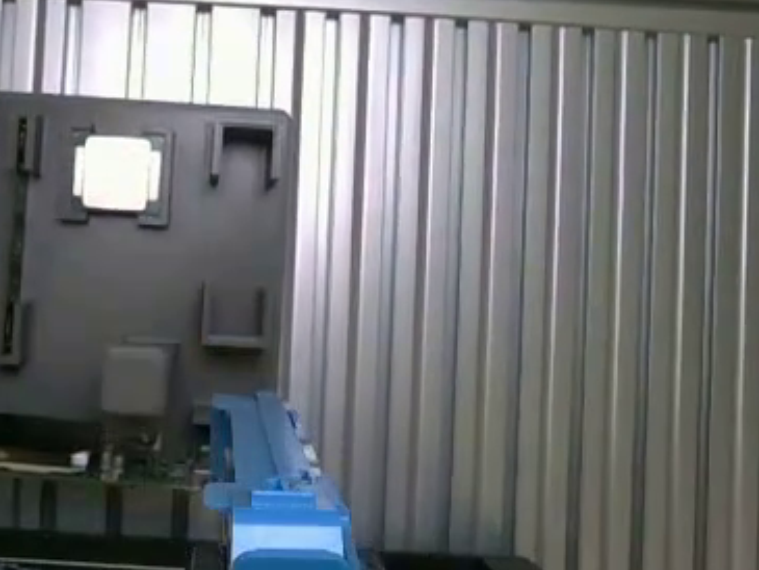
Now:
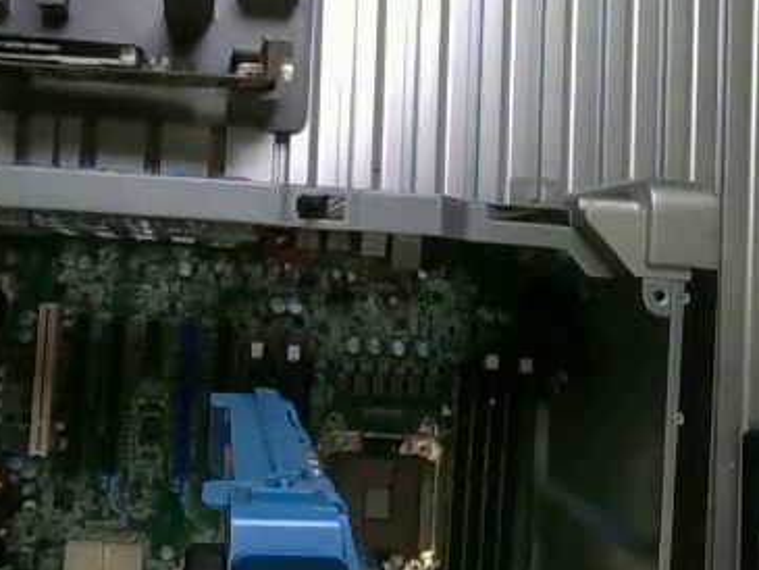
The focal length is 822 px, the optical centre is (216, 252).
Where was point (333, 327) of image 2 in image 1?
out of view
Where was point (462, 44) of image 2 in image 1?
[434, 379]
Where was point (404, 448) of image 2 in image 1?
out of view
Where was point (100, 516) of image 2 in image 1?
out of view
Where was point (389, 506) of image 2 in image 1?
out of view
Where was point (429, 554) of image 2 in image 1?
out of view
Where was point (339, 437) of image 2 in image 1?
out of view
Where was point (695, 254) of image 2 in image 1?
out of view
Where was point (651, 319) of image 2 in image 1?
out of view
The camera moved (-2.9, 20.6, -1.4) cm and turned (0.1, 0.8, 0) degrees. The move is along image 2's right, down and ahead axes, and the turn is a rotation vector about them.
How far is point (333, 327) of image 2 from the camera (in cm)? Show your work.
In image 1: out of view, so can't triangulate
Depth ≈ 48.1 cm
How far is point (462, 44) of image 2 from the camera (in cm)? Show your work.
In image 1: (434, 379)
Lens distortion: small
With the camera's turn undone = (434, 379) rotated by (-0.1, -0.8, 0) degrees = (422, 380)
Parallax in y = 380 - 44 = 336 px
Pixels from centre = 380 - 252 = 128 px
Depth = (focal length · move down - pixels from centre · move ahead) / parallax = (822 · 20.6 - 128 · (-1.4)) / 336 = (16933.2 - (-179.2)) / 336 = 17112.4 / 336 = 50.9 cm
